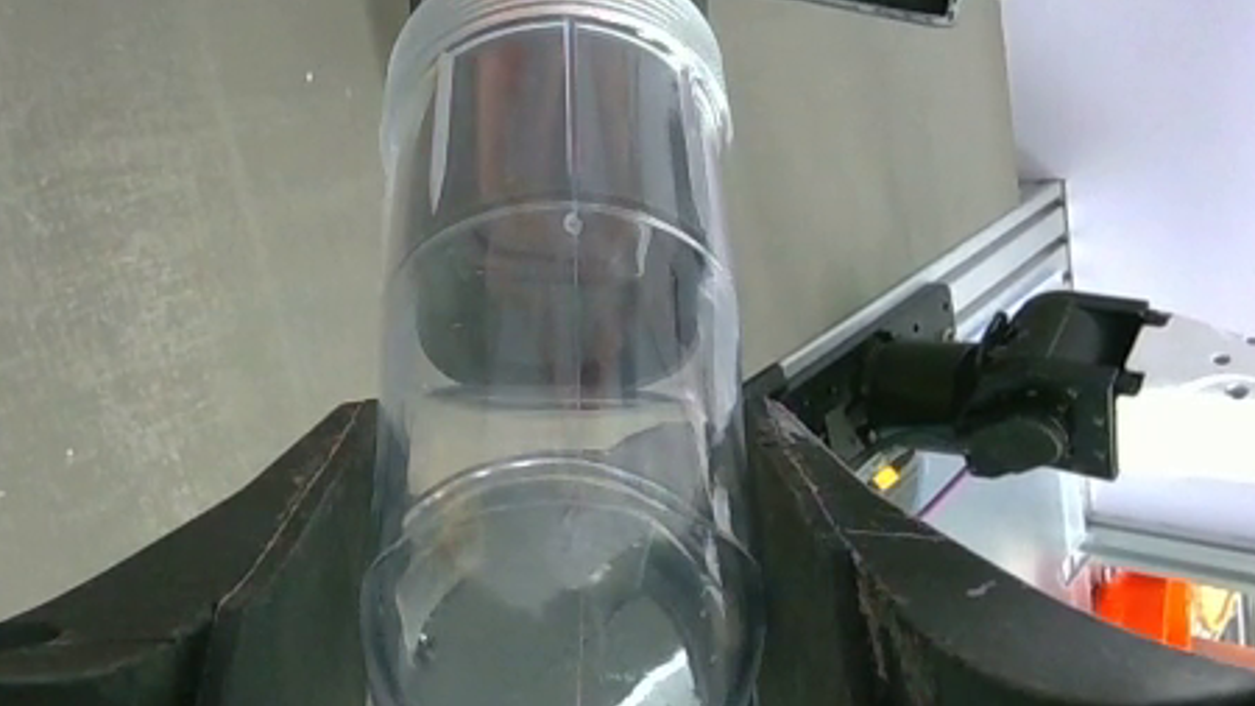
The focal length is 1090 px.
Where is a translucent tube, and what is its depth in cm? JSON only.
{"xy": [559, 592], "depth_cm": 11.1}
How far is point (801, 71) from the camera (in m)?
0.580
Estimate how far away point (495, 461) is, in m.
0.118
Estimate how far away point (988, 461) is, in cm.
54.2
